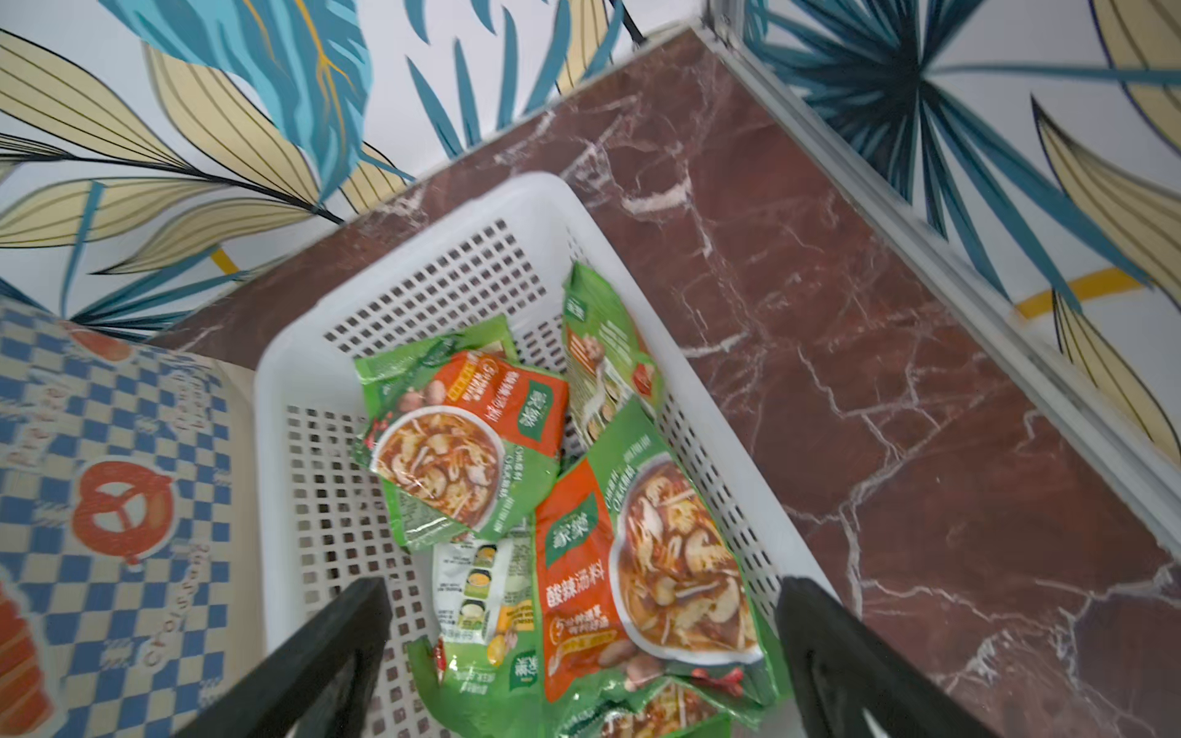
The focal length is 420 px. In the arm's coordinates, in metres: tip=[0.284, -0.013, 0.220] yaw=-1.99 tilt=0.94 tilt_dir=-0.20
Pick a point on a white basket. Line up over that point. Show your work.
White basket: at (306, 395)
Spot straight below the gripper: (659, 588)
Error right in the picture ≈ -0.260 m
Error up in the picture ≈ 0.123 m
Picture right, in the arm's axes = (cos(yaw), sin(yaw)) = (cos(-1.99), sin(-1.99)) = (-0.407, -0.913)
Picture up, in the arm's axes = (-sin(yaw), cos(yaw)) = (0.913, -0.407)
Move = error right × picture right + error up × picture up = -0.260 × (-0.407, -0.913) + 0.123 × (0.913, -0.407) = (0.218, 0.187) m
Target = tip + move = (0.284, -0.013) + (0.218, 0.187) = (0.502, 0.174) m
Length of the move = √(0.218² + 0.187²) = 0.287 m
Lined up already (within 0.02 m)? 0.287 ≥ 0.02, so no
